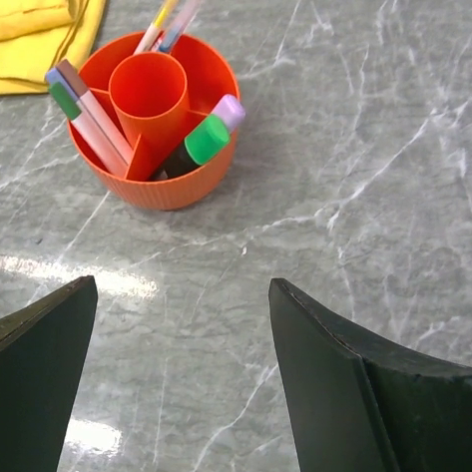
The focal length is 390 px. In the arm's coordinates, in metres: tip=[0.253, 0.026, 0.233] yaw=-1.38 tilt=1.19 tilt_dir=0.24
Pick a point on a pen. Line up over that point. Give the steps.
Pen: at (150, 37)
Spot straight below the gripper: (219, 331)
Error right in the image ≈ -0.051 m
Error up in the image ≈ 0.244 m
Image right, in the arm's axes = (cos(yaw), sin(yaw)) = (cos(-1.38), sin(-1.38)) = (0.190, -0.982)
Image up, in the arm's axes = (-sin(yaw), cos(yaw)) = (0.982, 0.190)
Move = error right * image right + error up * image up = -0.051 * (0.190, -0.982) + 0.244 * (0.982, 0.190) = (0.230, 0.096) m
New position = tip + move = (0.253, 0.026) + (0.230, 0.096) = (0.483, 0.122) m
Length of the move = sqrt(0.230^2 + 0.096^2) = 0.249 m
Lined up to begin with (within 0.02 m)? 0.249 >= 0.02, so no
